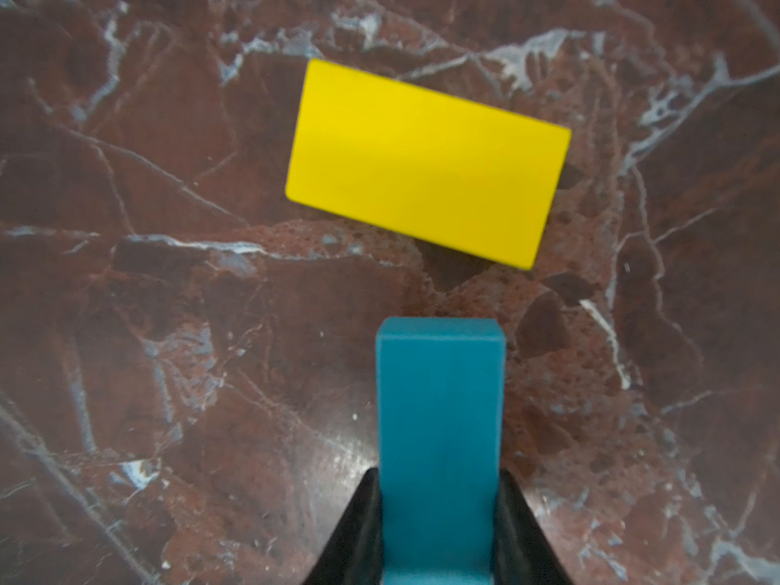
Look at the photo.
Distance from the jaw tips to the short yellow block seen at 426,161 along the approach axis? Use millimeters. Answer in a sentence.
The along-axis distance from the fingertips to the short yellow block seen at 426,161 works out to 15 mm.
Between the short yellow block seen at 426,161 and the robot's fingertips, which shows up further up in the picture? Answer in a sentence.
In the picture, the short yellow block seen at 426,161 appears further up.
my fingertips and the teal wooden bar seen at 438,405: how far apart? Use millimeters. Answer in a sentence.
The teal wooden bar seen at 438,405 lies roughly 33 mm from the fingertips.
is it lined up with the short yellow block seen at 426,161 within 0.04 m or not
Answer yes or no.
No.
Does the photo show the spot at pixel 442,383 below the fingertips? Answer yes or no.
No.
